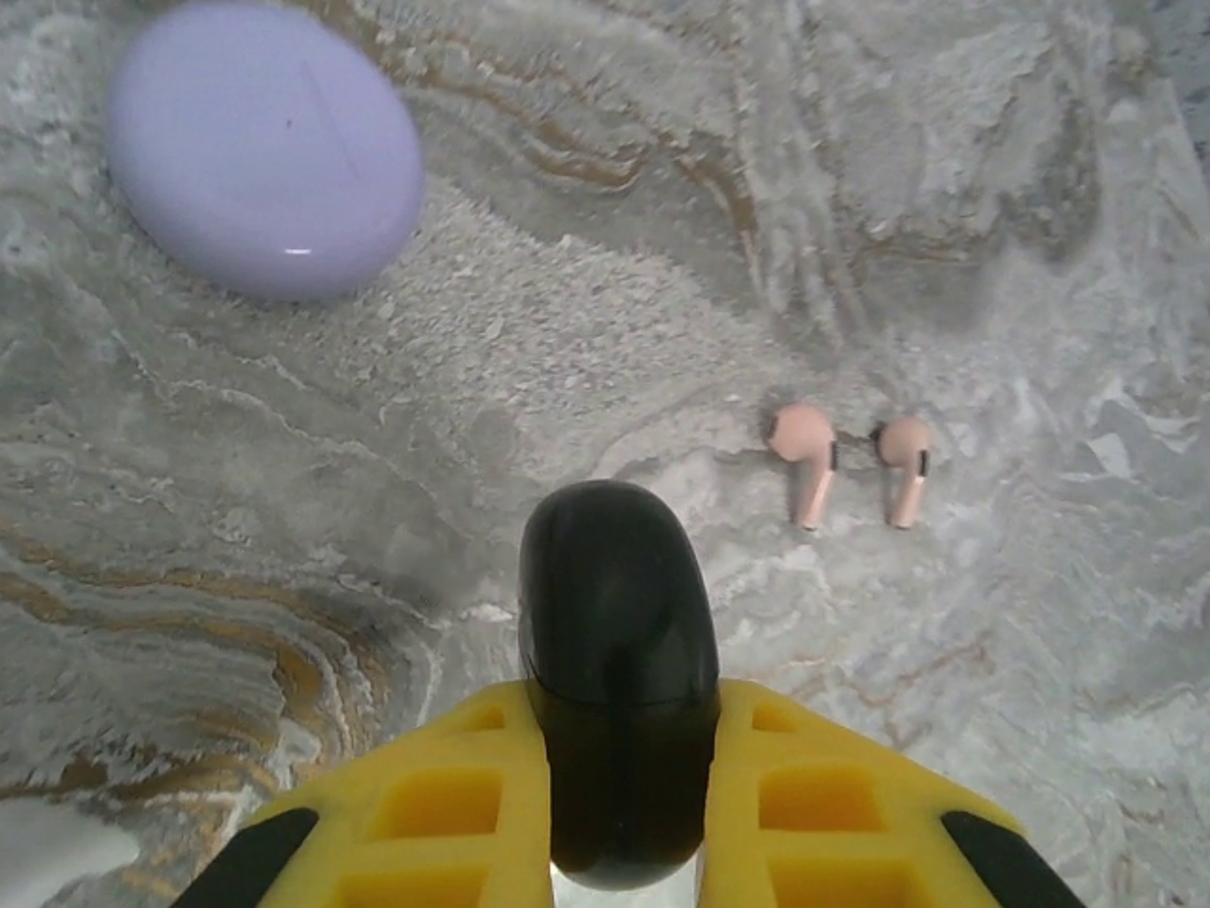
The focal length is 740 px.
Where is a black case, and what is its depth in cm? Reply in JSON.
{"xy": [619, 644], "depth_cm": 7.5}
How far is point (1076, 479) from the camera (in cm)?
29.0
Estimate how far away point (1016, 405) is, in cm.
27.3
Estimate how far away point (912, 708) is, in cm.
21.4
